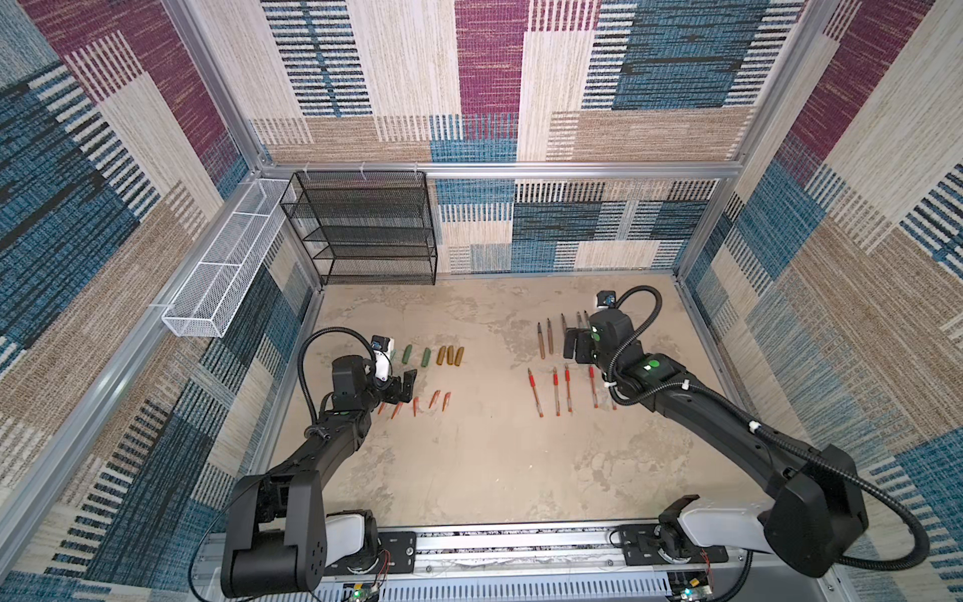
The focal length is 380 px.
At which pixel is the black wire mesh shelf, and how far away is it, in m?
(359, 228), 1.113 m
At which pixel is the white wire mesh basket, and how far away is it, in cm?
(206, 302), 71.9 cm
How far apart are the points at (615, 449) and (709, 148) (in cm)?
77.0
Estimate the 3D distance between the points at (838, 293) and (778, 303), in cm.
15.0
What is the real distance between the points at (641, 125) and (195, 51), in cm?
94.3
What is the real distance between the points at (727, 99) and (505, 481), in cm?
98.3
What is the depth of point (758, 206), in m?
0.91
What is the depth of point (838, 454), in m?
0.43
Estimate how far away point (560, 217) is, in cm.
110.8
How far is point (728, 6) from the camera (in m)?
0.72
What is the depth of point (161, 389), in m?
0.67
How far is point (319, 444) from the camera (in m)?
0.55
